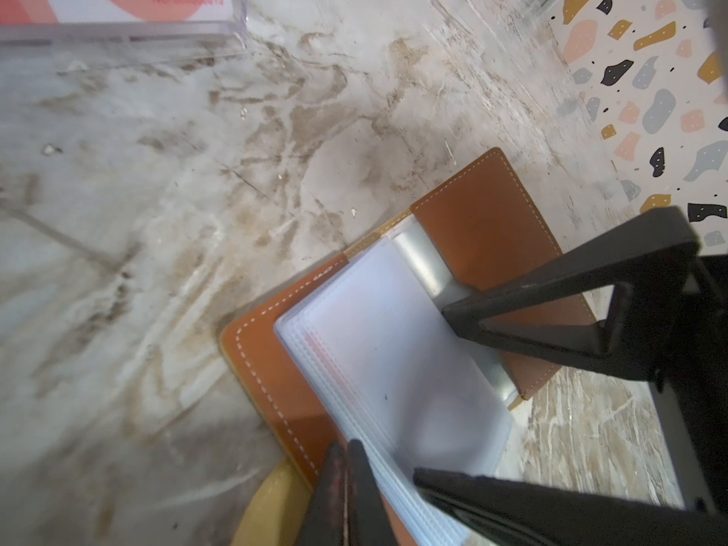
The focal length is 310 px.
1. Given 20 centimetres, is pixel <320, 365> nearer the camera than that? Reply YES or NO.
YES
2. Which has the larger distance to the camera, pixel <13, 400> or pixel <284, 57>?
pixel <284, 57>
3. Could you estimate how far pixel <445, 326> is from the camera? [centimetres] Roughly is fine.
13 centimetres
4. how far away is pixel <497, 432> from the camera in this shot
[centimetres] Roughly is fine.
13 centimetres
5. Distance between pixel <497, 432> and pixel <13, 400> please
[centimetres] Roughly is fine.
16 centimetres
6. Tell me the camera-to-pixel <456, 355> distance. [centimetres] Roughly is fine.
13 centimetres
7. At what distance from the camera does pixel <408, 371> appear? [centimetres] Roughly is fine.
12 centimetres
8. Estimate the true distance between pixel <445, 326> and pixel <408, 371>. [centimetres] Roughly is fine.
3 centimetres
